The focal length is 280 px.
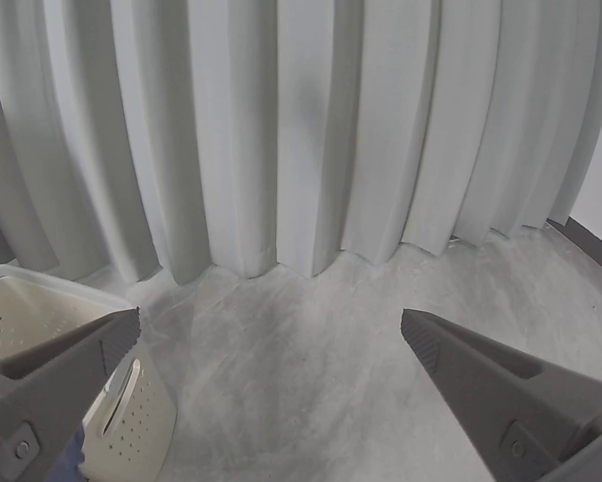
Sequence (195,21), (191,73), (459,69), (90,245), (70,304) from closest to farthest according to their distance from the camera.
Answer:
(70,304), (195,21), (191,73), (459,69), (90,245)

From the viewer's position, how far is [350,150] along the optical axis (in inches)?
29.40

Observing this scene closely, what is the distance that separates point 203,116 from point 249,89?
0.449ft

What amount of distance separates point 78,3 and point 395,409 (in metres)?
1.130

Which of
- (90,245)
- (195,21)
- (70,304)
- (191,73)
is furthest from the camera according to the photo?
(90,245)

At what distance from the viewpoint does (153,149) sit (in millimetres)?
566

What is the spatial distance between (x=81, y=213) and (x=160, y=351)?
47.8cm

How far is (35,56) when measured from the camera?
407 mm

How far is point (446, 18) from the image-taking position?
1.809 feet

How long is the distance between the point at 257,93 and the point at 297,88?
0.307 ft

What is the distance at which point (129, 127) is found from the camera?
1.902 feet

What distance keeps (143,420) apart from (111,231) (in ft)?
1.722

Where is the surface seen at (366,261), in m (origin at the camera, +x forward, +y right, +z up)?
(0.995, 0.228, -0.074)

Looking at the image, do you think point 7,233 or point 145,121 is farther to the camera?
point 7,233

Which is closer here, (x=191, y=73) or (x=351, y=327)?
(x=191, y=73)

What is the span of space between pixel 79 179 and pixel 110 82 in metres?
0.313

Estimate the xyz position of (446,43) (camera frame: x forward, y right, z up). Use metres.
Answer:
(0.592, 0.411, 0.495)

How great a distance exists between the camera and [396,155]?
0.719 meters

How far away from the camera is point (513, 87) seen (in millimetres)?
663

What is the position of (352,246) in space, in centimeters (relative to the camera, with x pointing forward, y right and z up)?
(96.4, 17.3, -2.0)

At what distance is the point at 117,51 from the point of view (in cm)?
46.2

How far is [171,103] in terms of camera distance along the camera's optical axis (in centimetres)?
54.3

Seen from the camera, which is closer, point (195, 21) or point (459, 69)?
point (195, 21)
